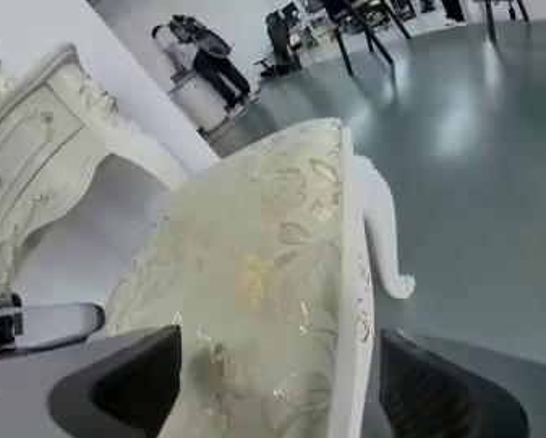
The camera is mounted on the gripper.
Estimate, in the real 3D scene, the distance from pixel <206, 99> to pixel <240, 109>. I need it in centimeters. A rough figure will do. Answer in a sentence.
The real-world distance between pixel <206, 99> and pixel <240, 109> is approximately 50 cm.
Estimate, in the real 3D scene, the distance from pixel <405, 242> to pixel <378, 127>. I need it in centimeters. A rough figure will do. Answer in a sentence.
The real-world distance between pixel <405, 242> and pixel <378, 127> is approximately 62 cm.
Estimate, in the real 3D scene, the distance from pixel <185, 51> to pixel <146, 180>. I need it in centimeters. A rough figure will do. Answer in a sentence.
The real-world distance between pixel <185, 51> and pixel <146, 180> is approximately 301 cm.
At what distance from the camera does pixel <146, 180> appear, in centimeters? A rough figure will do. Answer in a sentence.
The camera is separated from pixel <146, 180> by 85 cm.
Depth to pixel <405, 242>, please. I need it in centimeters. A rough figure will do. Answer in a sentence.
Pixel <405, 242> appears at a camera distance of 55 cm.
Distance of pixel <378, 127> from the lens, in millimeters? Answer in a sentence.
The estimated depth of pixel <378, 127> from the camera is 953 mm.
